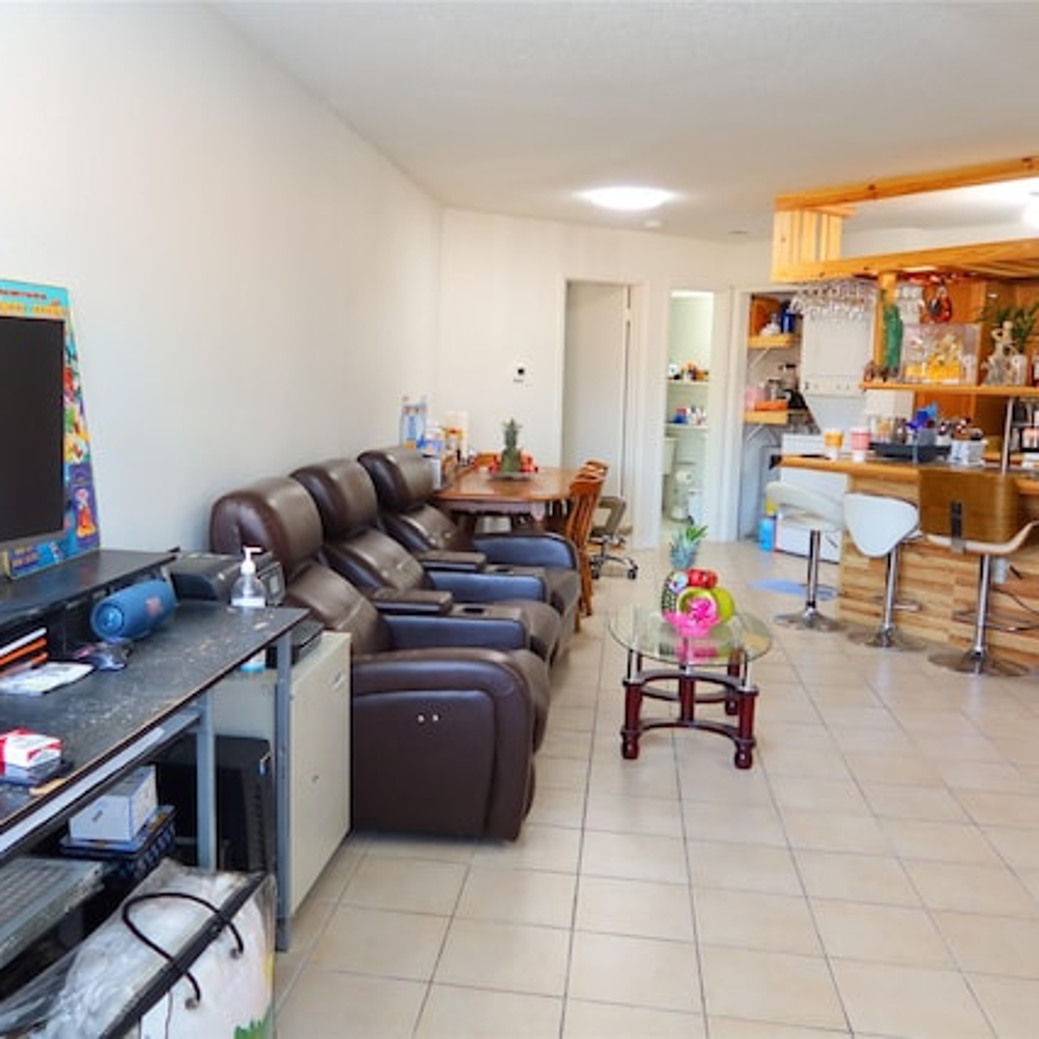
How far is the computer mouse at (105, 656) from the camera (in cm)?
204.4
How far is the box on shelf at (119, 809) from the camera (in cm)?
210.5
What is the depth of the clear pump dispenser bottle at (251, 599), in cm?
258.6
